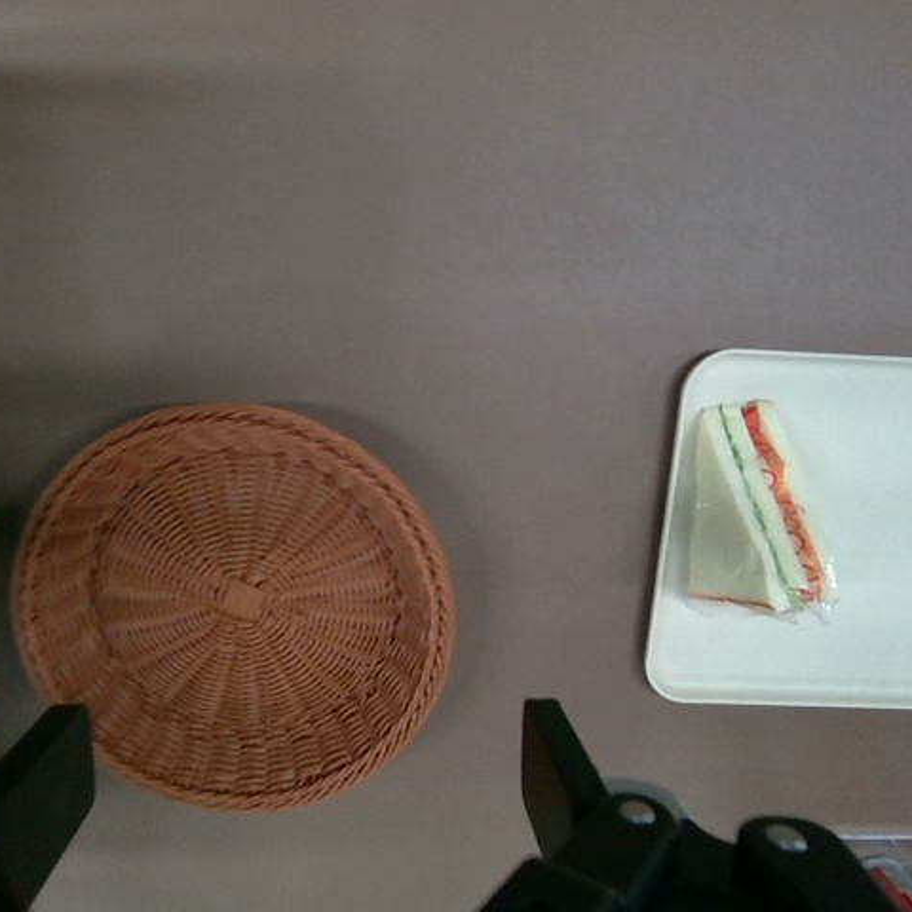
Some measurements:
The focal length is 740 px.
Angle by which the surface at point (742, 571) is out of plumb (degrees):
4
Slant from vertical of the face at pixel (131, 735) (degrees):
32
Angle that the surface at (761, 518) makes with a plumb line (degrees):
40
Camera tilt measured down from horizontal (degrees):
76
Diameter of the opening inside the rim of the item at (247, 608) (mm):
273
